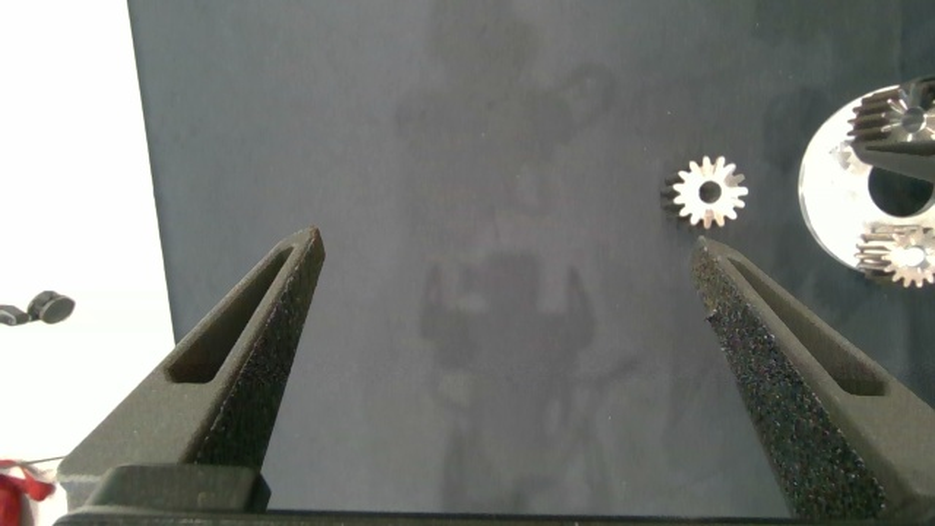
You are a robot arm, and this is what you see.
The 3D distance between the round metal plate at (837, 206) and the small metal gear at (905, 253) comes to 51 mm.
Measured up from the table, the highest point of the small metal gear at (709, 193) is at 27 mm.
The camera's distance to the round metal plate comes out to 350 mm.
